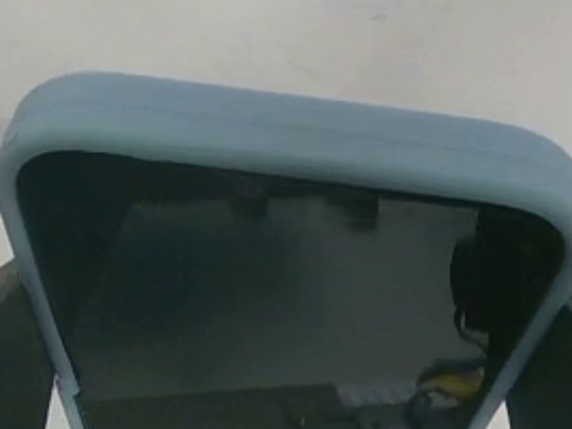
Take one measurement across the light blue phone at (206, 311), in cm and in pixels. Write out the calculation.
True size ≈ 7.2 cm
Opposite edges: (29, 290), (531, 352)
Size in pixels = √((531 - 29)² + (352 - 290)²) = 506 px
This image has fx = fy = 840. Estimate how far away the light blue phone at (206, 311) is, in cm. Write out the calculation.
Depth = focal length × true size / size in pixels = 840 × 7.2 / 506 = 12.0 cm
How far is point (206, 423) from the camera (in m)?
0.141
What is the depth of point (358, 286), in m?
0.110
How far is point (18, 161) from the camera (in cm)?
10.0
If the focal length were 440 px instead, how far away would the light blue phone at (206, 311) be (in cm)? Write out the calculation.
Depth = focal length × true size / size in pixels = 440 × 7.2 / 506 = 6.3 cm
